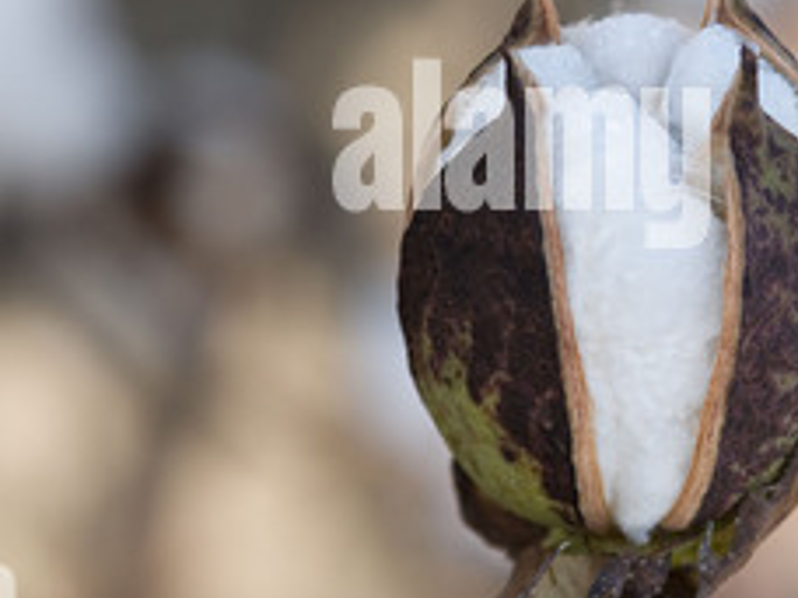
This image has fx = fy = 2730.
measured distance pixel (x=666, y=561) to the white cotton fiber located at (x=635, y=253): 3cm
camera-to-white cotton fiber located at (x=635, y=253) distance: 23cm
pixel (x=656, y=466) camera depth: 23cm
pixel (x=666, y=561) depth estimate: 24cm
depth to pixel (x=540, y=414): 23cm
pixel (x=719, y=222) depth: 23cm
